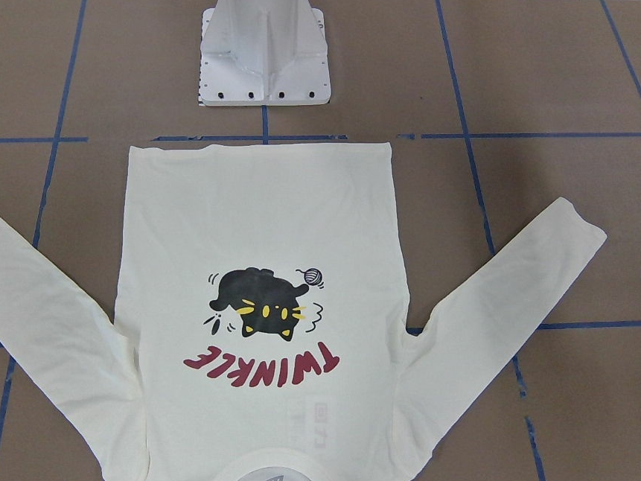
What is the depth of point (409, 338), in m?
0.82
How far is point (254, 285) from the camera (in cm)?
86.9
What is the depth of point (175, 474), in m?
0.74
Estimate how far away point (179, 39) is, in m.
1.10
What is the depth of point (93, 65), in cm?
106.0
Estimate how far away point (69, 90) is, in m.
1.02
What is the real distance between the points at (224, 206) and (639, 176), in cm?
81.3
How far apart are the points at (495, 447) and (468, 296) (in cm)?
24.5
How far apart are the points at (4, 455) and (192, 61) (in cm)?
80.1
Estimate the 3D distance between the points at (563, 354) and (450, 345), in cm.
18.9
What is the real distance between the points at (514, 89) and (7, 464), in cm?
114.1
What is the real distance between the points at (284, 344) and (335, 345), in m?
0.08
